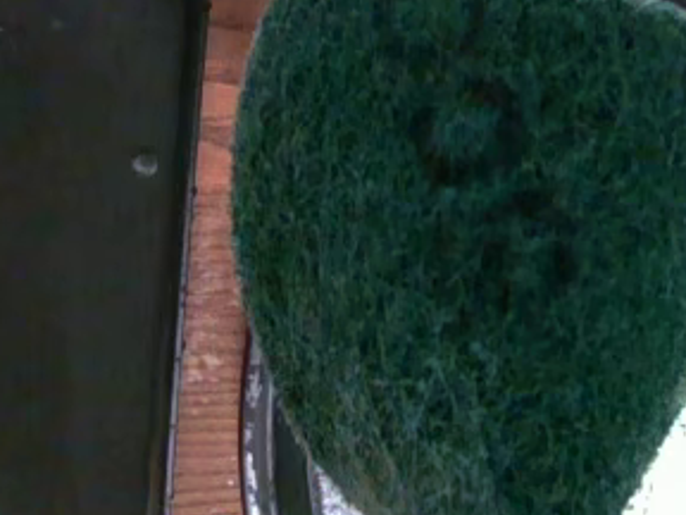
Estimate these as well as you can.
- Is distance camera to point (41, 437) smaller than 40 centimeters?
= yes
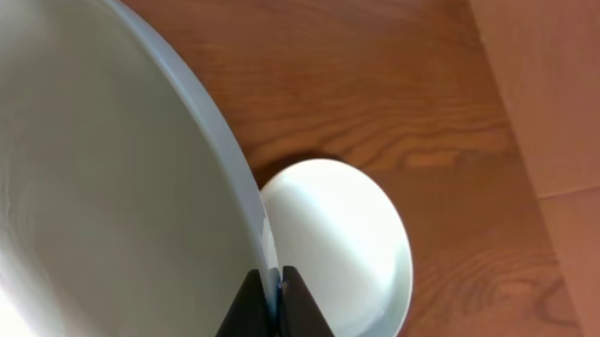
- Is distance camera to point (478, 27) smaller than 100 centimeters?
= yes
